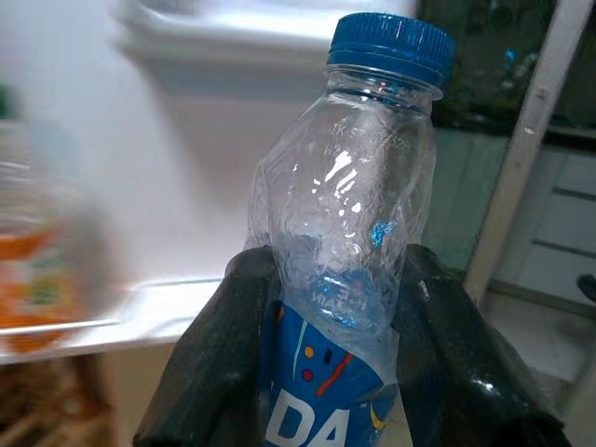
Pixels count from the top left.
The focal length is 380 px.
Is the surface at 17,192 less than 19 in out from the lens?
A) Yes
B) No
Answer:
A)
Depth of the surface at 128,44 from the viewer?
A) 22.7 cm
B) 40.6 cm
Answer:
A)
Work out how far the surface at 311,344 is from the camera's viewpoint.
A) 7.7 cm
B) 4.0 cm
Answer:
A)
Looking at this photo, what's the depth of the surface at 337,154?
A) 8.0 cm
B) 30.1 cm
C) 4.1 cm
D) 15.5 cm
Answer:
A)
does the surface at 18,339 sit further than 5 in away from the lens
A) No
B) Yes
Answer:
B)
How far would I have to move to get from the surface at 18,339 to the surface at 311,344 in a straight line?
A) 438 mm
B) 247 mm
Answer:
B)
